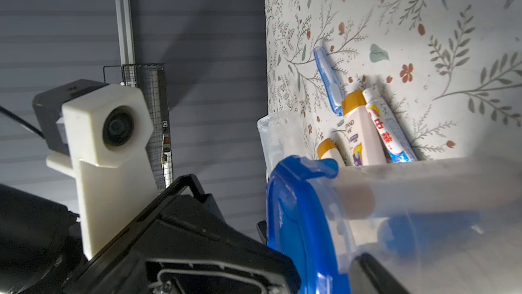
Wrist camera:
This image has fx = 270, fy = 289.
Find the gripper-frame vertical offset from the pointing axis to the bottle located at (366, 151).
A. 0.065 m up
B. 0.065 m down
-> B.
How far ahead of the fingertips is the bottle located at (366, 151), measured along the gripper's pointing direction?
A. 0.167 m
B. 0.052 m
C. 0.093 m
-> A.
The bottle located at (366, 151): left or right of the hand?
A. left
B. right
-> B.
